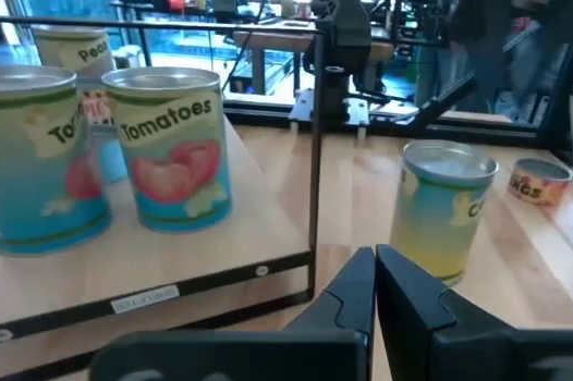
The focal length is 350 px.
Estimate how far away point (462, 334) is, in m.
0.056
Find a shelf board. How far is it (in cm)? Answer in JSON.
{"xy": [51, 292], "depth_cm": 19.0}
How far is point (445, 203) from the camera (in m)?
0.247
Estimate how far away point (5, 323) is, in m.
0.173
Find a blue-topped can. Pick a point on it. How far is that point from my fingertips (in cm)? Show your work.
Where the fingertips would meet: pixel (372, 261), depth: about 11.0 cm
Blue-topped can: pixel (47, 205), depth: about 20.3 cm
Ahead = object depth - fingertip depth = 20.3 - 11.0 = 9.3 cm
Right of the fingertips: about -18.0 cm
Down from the fingertips: about -1.6 cm
Total distance = sqrt(ahead^2 + right^2 + down^2) = sqrt(9.3^2 + (-18.0)^2 + (-1.6)^2) = 20.3 cm
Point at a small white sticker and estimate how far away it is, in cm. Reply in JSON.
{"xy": [166, 293], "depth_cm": 20.3}
